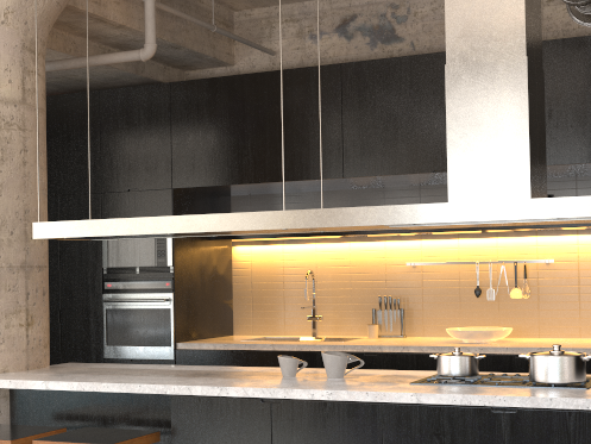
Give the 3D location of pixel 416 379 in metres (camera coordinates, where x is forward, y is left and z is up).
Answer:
(5.21, -0.60, -0.78)

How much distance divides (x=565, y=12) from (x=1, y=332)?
16.0 ft

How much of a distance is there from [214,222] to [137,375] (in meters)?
1.00

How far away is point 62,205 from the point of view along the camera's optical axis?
28.7 ft

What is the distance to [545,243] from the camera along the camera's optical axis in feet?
26.7

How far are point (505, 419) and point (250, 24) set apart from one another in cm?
560

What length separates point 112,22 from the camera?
7608 mm

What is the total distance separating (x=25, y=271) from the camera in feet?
19.9

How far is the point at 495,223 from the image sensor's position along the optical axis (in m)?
4.82

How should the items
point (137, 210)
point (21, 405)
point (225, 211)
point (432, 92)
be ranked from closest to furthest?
point (21, 405) < point (432, 92) < point (137, 210) < point (225, 211)

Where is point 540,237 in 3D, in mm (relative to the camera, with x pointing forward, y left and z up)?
(8161, -1879, -121)

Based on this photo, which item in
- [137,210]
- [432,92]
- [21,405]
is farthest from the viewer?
[137,210]

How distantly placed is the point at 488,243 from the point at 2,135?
4.00 meters

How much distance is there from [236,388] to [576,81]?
3.48m

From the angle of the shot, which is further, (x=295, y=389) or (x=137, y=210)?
(x=137, y=210)

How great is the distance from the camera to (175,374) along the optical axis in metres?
5.67

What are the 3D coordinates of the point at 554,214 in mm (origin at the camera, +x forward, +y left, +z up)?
(4623, -1126, 30)

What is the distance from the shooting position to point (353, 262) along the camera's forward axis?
8.78 metres

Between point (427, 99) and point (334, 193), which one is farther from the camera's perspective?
point (334, 193)

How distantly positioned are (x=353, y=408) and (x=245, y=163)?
3.65 metres

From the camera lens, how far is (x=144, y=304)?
8.40m

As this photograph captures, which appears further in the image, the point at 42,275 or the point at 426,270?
the point at 426,270

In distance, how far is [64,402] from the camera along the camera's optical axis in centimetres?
578
